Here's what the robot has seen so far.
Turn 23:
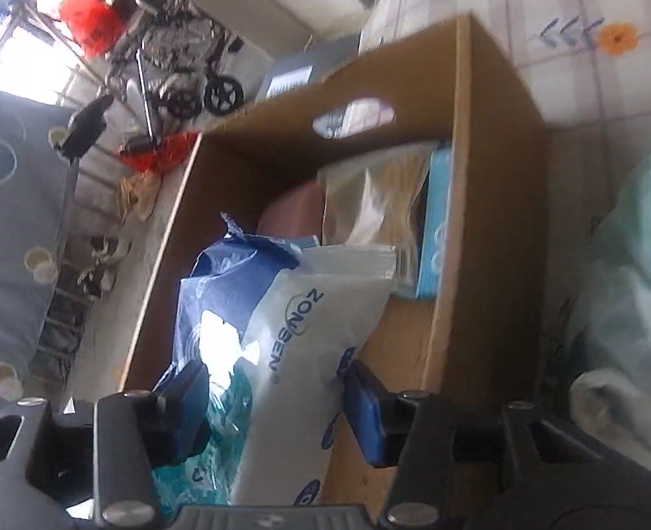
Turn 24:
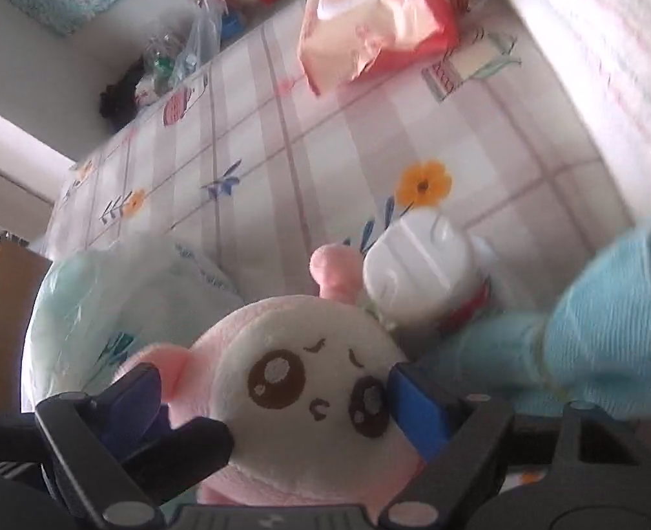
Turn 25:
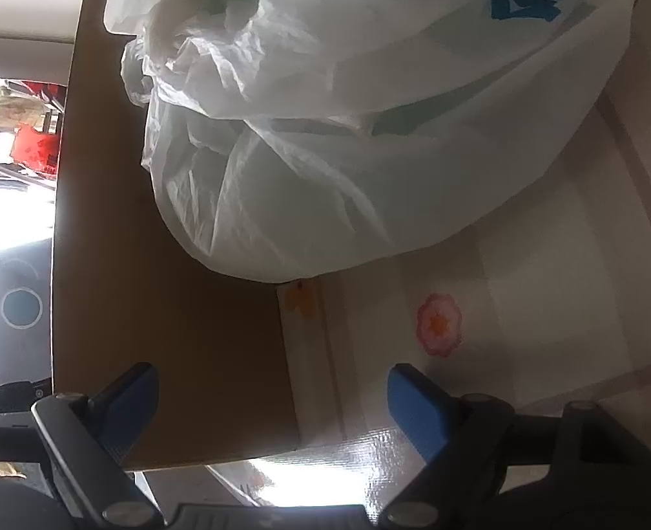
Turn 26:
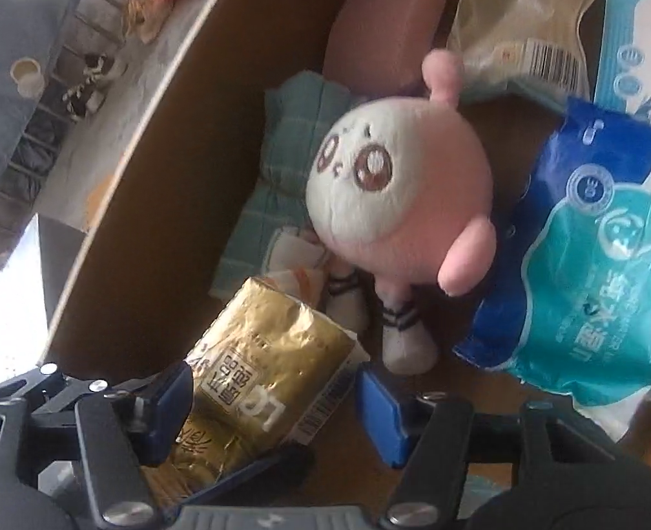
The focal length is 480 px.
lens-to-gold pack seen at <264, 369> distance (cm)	13
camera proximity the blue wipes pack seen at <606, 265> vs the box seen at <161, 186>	blue wipes pack
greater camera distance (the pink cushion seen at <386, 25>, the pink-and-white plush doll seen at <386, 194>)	pink cushion
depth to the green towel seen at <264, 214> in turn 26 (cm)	29
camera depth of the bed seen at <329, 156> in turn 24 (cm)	35
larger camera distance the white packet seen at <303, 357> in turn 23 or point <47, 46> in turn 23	point <47, 46> in turn 23
